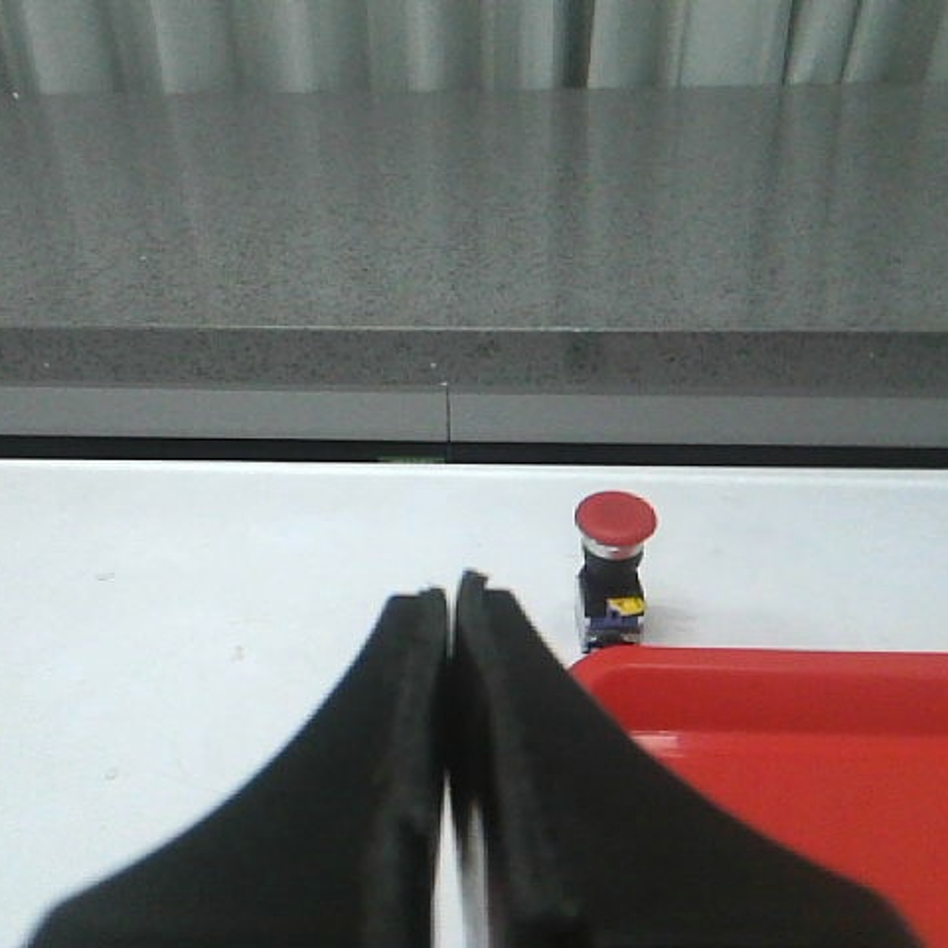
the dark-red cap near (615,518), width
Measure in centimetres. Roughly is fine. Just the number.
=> 4
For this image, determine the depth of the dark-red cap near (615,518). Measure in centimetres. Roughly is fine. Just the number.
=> 45
